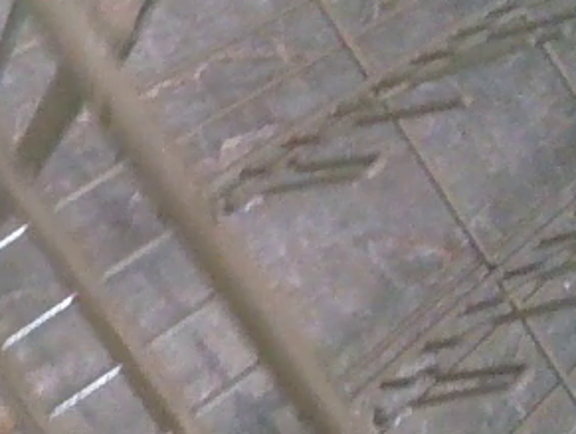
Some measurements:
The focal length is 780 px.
Q: Tell me how far it is between pixel (92, 0) and pixel (258, 248). (Unit: cm) A rough figure will do. Just the number.
A: 14
Q: If I'm looking through this camera, how far away is pixel (416, 361) in cm? A rough figure will do. Just the number.
A: 38
Q: Pixel (430, 121) is how far from the camera in cm? A rough figure will do. Just the number.
A: 42
Q: camera to pixel (258, 248) distance pls
(Unit: cm) A rough figure will do. Just the number.
A: 35
Q: quick q: pixel (384, 292) under 30 centimetres from the cam?
A: no
Q: What's the straight distance from pixel (34, 320) over to pixel (416, 361) in cm? A rough figure will do. Just the number.
A: 18
Q: Work out how far pixel (34, 320) is from the camera's viewpoint. (Unit: cm) A rough figure will do. Just the number.
A: 29
Q: What is the Euclidean distance between pixel (309, 30) and pixel (430, 121) in cm? A rough figure will do. Just the number.
A: 8
